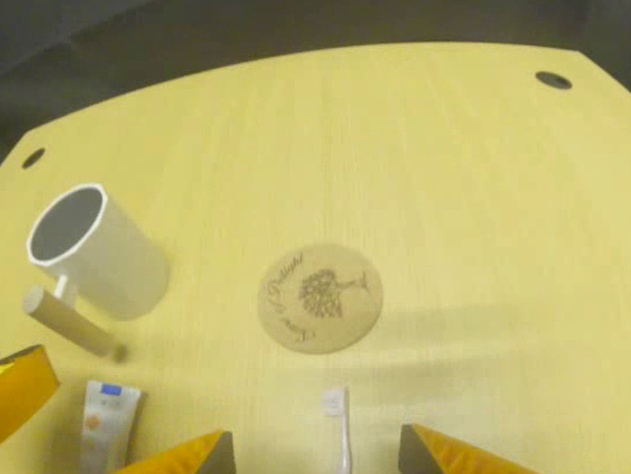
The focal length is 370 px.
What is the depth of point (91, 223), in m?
0.263
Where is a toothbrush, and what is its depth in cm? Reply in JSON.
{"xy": [337, 397], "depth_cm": 23.0}
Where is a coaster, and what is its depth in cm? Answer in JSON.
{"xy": [320, 295], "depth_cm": 27.9}
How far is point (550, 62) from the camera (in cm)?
43.1
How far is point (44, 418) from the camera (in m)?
0.247
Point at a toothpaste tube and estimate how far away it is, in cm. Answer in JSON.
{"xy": [108, 397], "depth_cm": 22.4}
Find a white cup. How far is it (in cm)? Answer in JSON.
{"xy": [87, 246], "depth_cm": 21.0}
